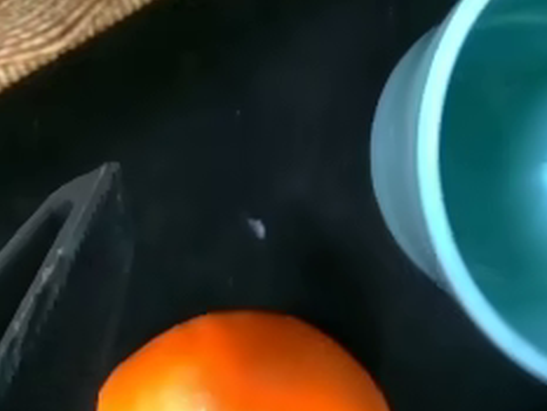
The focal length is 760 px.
Query: In three-dimensional space, how far apart are the surface at (524, 341) and the surface at (463, 19), in millimeters? Number only.
Result: 49
Query: What is the direct line distance between the surface at (325, 170) and the surface at (524, 189), in millimeters? Number only.
Result: 53
Query: The surface at (325, 170) is how far from the camera, in millimeters? Number only.
Result: 204
Query: I'd like the distance from the camera to the surface at (522, 125). I need it in millimeters. Number only.
Result: 190
Query: If I'm looking through this camera, how far away is the surface at (71, 400), in millimeters? Number only.
Result: 97
Query: Of the surface at (524, 189) and the surface at (524, 341), is the latter farther from the camera? Return a boolean.
Result: false
